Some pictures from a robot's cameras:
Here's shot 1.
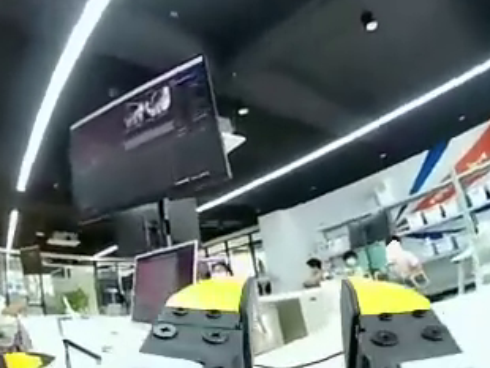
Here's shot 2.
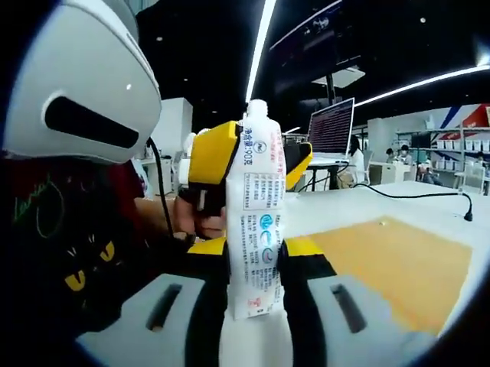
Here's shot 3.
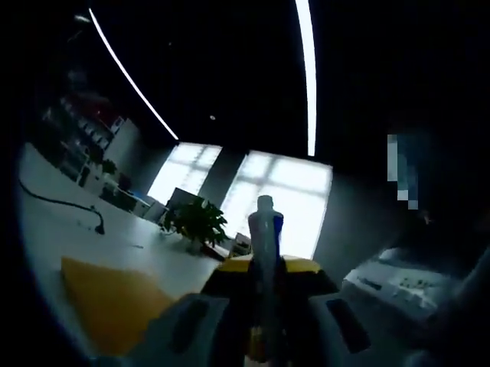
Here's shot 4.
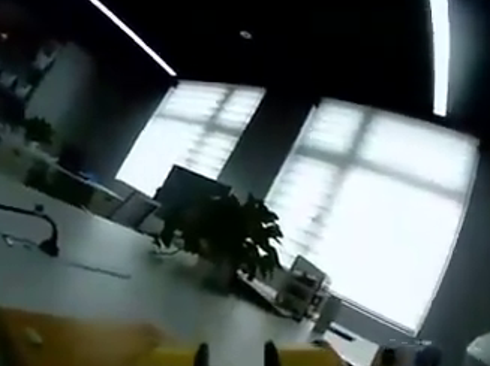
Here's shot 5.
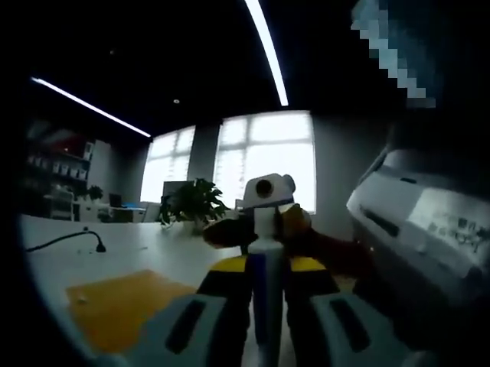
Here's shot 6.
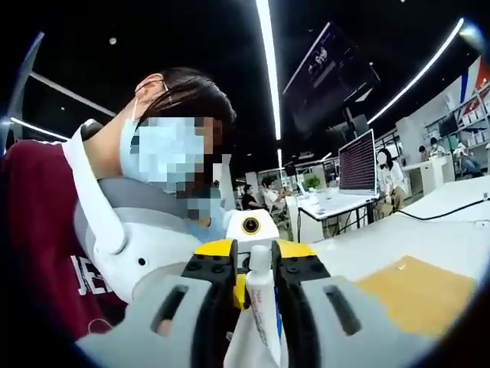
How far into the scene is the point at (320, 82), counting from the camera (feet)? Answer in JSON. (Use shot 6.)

{"value_ft": 2.1}

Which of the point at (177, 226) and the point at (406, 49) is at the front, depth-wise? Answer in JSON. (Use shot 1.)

{"value": "point at (177, 226)"}

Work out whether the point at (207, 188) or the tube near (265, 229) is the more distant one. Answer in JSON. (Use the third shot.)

{"value": "point at (207, 188)"}

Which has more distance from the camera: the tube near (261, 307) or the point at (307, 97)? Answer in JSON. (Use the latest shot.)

{"value": "point at (307, 97)"}

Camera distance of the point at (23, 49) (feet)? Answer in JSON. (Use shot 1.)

{"value_ft": 7.9}

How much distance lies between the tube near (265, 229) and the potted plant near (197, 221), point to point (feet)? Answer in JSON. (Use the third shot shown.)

{"value_ft": 3.4}

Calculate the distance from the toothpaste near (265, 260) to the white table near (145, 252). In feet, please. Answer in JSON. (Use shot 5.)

{"value_ft": 1.8}

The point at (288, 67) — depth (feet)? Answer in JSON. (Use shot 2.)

{"value_ft": 2.4}

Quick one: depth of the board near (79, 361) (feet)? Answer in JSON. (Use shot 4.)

{"value_ft": 0.7}

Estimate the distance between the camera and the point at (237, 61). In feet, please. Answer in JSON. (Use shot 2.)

{"value_ft": 9.1}

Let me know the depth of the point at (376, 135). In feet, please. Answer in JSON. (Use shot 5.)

{"value_ft": 7.5}

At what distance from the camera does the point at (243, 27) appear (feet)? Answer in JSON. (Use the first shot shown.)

{"value_ft": 9.1}

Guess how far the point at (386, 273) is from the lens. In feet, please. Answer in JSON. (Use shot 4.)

{"value_ft": 8.0}

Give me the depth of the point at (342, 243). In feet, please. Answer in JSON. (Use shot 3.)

{"value_ft": 7.2}

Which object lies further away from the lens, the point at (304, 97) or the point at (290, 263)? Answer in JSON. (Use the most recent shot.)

{"value": "point at (304, 97)"}

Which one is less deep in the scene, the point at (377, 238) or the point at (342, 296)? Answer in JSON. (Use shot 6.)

{"value": "point at (342, 296)"}

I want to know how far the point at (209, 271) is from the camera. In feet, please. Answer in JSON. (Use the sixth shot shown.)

{"value_ft": 0.2}

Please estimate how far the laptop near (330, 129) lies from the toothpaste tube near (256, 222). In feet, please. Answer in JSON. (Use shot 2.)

{"value_ft": 2.2}

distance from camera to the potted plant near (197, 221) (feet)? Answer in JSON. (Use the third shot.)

{"value_ft": 3.3}

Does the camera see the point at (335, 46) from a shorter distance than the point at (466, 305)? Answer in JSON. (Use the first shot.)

{"value": false}

